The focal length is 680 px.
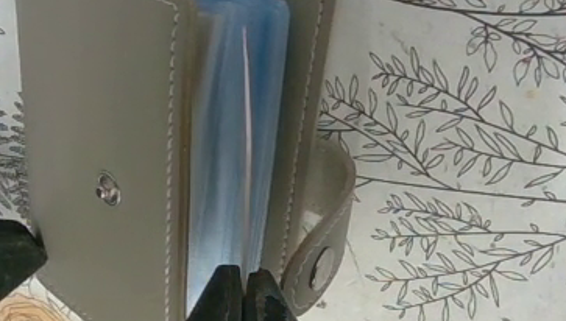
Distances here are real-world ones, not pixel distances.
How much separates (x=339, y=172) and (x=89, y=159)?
2.54 inches

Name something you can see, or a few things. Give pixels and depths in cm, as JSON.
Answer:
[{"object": "card", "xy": [245, 133], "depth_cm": 15.8}]

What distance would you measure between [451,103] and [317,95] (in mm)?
32

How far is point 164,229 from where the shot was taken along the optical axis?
0.16 meters

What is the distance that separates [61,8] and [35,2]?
11 millimetres

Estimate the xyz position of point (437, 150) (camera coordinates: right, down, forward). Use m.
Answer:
(0.038, -0.002, 0.171)

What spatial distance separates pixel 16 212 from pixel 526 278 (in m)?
0.16

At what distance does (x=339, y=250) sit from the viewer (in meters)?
0.18

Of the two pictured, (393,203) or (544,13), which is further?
(393,203)

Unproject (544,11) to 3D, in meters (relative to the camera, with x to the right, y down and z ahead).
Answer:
(0.057, -0.033, 0.153)

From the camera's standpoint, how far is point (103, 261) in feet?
0.59

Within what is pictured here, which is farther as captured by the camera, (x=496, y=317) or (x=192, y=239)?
(x=496, y=317)

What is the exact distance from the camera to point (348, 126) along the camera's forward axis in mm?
175

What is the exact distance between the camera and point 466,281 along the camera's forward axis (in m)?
0.18

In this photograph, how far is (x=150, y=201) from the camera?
15.9cm

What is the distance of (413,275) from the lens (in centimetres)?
18.4

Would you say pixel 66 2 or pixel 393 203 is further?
pixel 393 203

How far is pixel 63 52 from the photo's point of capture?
16.4 centimetres
